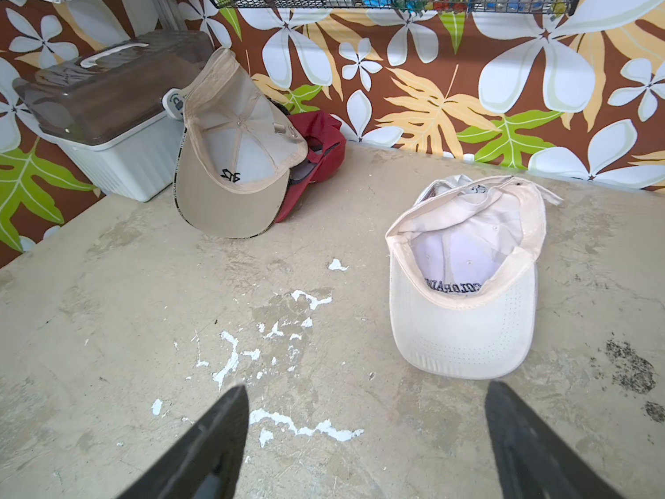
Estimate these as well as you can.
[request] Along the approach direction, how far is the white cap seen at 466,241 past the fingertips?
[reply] 345 mm
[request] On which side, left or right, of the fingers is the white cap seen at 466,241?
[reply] Right
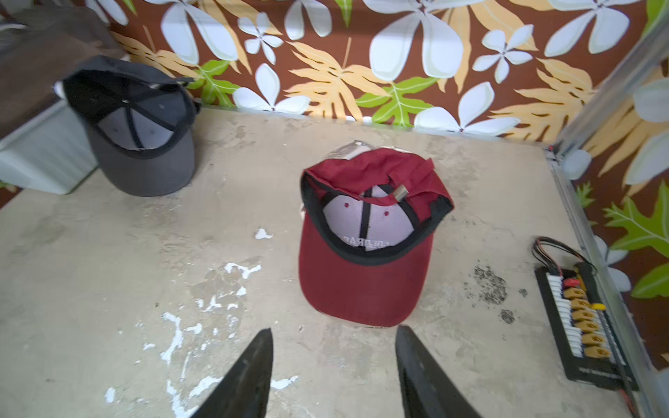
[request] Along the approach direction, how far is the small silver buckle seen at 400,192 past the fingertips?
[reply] 250 mm
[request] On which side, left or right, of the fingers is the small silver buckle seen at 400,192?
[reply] Right
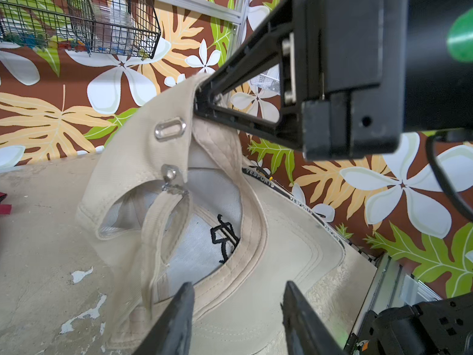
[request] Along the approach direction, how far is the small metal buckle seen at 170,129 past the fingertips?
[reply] 66 mm
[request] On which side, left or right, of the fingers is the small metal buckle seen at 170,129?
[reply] Left
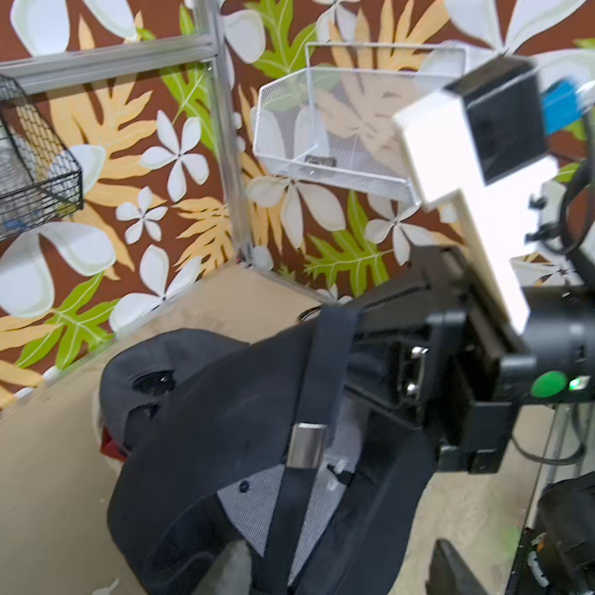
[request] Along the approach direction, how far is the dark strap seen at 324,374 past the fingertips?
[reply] 86 mm
